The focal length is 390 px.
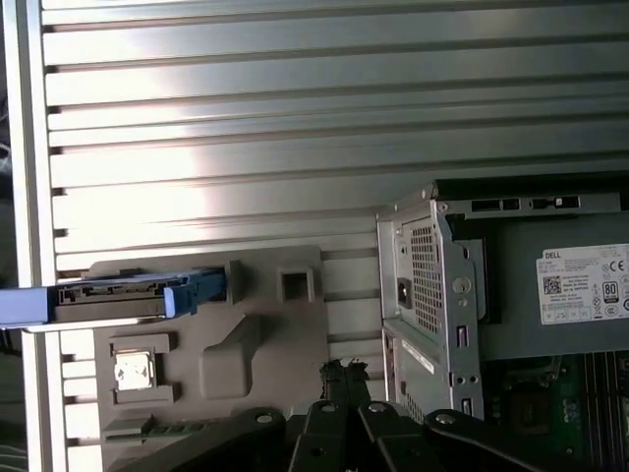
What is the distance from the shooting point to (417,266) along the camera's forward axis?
29.9 cm

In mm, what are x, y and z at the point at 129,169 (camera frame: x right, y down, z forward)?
(-178, -69, 373)

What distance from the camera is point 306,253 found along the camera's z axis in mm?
370

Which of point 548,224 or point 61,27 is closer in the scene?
point 548,224

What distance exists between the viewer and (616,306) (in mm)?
220

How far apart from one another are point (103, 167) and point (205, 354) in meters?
0.244

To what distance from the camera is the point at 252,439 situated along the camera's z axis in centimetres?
9.8

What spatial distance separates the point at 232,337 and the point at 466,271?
0.154 meters

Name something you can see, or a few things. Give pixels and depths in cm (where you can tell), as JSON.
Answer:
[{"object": "disk", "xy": [117, 295], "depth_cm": 21.7}, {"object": "grey holder", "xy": [256, 344]}]

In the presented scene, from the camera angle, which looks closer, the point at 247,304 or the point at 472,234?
the point at 472,234

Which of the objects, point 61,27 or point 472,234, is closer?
point 472,234

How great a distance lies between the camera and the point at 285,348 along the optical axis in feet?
1.201

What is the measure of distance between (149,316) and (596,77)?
18.15 inches

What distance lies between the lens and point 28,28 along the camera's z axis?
37.3 cm

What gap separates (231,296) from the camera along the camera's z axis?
328 millimetres

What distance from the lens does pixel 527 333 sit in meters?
0.218

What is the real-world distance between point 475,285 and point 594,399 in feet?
0.867

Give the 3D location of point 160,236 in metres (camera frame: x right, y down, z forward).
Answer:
(-0.147, -0.004, 0.372)
